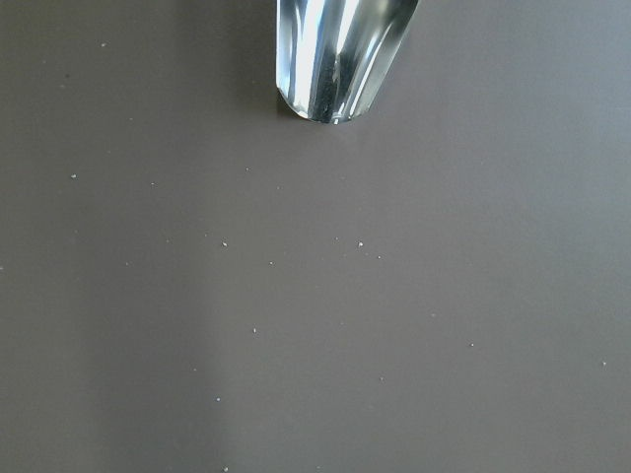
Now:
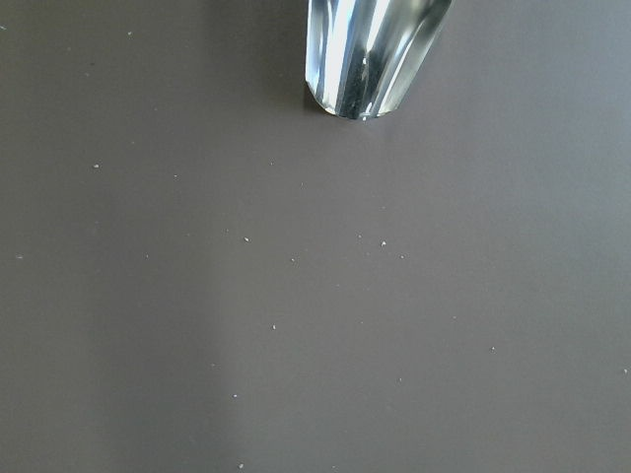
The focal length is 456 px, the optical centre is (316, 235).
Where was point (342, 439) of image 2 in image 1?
[326, 439]
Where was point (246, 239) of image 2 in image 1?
[225, 244]
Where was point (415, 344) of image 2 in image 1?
[395, 343]
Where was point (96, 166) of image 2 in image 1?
[73, 176]
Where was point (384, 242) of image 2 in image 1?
[360, 243]
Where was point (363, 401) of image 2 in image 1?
[345, 401]
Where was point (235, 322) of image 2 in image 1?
[215, 326]
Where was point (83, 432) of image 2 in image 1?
[68, 439]
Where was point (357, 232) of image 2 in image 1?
[334, 233]
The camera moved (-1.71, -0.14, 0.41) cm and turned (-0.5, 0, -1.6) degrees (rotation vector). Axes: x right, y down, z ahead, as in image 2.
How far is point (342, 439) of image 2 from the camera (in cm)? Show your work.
In image 1: (326, 439)
Lens distortion: small
Without the rotation = (326, 439) rotated by (0.5, 0, 1.6) degrees = (320, 434)
Shift in x = 320 - 342 = -22 px
Pixels from centre = 320 - 316 = 4 px
Depth = (focal length × move right - pixels from centre × move ahead) / shift = (456 × (-1.71) - 4 × 0.41) / (-22) = (-779.76 - 1.64) / (-22) = -781.4 / (-22) = 35.5 cm
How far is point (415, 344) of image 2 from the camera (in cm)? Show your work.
In image 1: (395, 343)
Lens distortion: small
Without the rotation = (395, 343) rotated by (0.5, 0, 1.6) degrees = (392, 341)
Shift in x = 392 - 415 = -23 px
Pixels from centre = 392 - 316 = 76 px
Depth = (focal length × move right - pixels from centre × move ahead) / shift = (456 × (-1.71) - 76 × 0.41) / (-23) = (-779.76 - 31.16) / (-23) = -810.92 / (-23) = 35.3 cm
